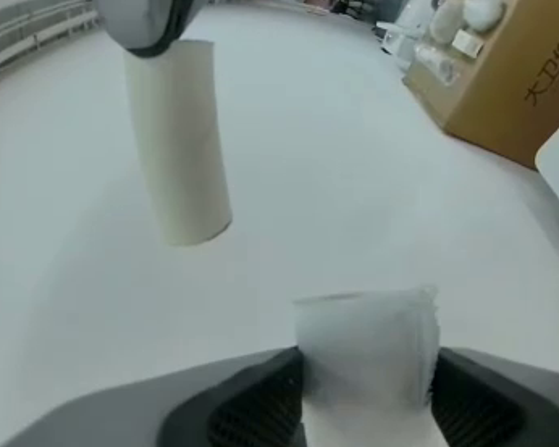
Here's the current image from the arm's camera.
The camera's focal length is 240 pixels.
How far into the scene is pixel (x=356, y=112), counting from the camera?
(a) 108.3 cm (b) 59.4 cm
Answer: (b)
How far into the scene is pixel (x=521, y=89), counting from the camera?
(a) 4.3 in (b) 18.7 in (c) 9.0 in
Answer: (b)
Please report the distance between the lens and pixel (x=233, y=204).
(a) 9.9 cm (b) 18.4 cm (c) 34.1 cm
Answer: (c)
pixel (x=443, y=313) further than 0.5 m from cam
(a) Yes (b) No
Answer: (b)
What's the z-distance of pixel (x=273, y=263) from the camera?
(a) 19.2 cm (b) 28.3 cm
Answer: (b)
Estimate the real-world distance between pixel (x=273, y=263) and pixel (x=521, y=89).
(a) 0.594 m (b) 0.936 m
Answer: (b)
